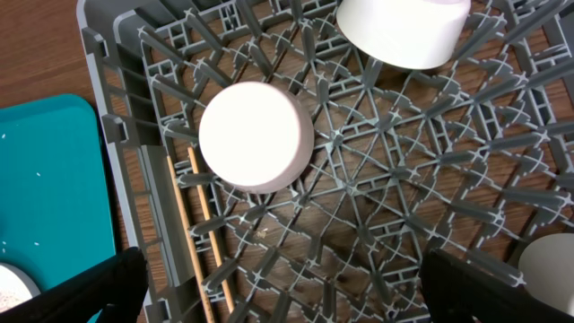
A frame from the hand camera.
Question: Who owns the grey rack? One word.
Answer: Unknown

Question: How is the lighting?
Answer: Fairly bright and even

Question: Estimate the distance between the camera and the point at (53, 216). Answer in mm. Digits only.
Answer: 404

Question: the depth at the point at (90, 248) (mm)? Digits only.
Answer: 392

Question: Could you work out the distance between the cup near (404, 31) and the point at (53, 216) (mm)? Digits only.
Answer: 489

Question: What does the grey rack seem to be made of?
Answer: The grey rack seems to be made of plastic.

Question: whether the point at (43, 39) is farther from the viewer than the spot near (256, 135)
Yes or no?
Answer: Yes.

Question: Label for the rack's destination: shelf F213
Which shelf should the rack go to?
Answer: The rack should go to shelf F213.

